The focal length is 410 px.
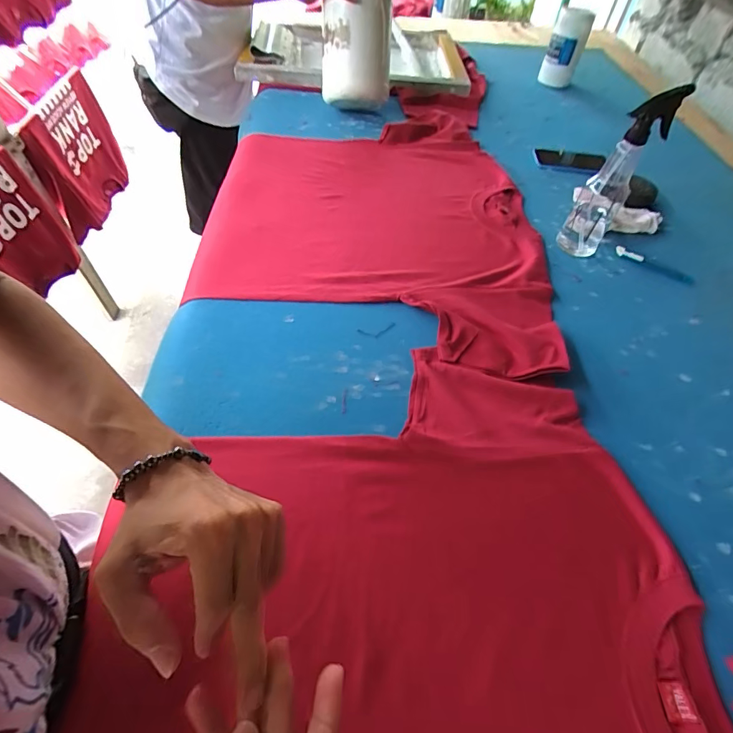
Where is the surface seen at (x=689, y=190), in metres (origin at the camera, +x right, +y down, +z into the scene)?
(0.662, -0.361, 0.841)

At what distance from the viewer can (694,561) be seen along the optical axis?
1.366 ft

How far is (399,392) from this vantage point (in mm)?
518

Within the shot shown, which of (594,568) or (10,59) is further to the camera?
(10,59)

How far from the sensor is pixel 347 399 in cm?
50.6

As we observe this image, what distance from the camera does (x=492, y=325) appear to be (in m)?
0.575

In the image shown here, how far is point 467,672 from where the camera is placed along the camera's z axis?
1.158ft

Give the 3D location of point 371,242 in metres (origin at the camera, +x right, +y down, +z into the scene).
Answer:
(0.008, -0.211, 0.697)

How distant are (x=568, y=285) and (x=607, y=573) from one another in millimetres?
433

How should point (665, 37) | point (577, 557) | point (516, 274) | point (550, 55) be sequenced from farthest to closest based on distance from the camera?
1. point (665, 37)
2. point (550, 55)
3. point (516, 274)
4. point (577, 557)

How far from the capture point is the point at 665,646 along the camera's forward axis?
0.368 meters

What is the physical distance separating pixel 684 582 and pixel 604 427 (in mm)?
172

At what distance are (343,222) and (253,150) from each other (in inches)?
12.61

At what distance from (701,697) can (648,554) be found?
4.41 inches

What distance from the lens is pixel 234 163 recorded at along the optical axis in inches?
32.55

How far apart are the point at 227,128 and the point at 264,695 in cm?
134.6

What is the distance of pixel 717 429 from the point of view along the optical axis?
51.5 cm

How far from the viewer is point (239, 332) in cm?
56.1

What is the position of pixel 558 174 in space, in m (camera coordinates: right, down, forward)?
(0.406, -0.405, 0.867)

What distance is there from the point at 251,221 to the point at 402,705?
26.92 inches

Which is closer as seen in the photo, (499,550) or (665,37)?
(499,550)

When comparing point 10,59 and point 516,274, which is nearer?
point 516,274

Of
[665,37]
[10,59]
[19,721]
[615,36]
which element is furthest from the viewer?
[10,59]
